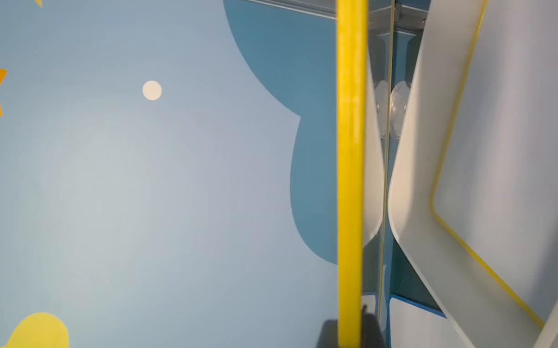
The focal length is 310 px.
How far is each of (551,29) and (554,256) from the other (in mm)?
186

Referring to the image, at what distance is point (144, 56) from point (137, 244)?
0.258 m

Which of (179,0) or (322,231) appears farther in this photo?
(322,231)

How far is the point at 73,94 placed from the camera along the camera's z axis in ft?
1.588

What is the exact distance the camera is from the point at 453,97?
1.082ft

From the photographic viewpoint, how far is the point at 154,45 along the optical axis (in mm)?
481

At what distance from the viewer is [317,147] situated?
52.1cm

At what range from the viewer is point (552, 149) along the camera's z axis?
0.226 meters

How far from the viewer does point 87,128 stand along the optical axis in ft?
1.607

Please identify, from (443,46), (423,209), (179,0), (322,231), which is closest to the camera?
(443,46)

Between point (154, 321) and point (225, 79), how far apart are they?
0.363 meters

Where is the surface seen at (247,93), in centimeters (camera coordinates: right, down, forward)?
(-4.5, -12.0, 50.0)

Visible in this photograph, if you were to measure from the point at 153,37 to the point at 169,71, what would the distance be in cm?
4.8

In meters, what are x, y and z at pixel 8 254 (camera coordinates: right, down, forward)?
(-0.355, 0.101, 0.498)

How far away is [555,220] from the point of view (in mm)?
222

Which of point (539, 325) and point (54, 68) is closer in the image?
point (539, 325)

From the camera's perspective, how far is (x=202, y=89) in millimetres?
493

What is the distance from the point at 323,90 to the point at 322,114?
0.126 feet

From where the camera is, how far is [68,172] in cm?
49.5

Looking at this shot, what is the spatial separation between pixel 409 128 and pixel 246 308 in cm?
38.0

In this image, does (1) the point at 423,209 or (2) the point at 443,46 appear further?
(1) the point at 423,209

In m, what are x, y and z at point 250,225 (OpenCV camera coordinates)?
(-0.041, 0.077, 0.523)

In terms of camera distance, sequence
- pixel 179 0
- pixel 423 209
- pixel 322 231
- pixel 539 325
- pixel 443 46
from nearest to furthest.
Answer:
pixel 539 325 < pixel 443 46 < pixel 423 209 < pixel 179 0 < pixel 322 231
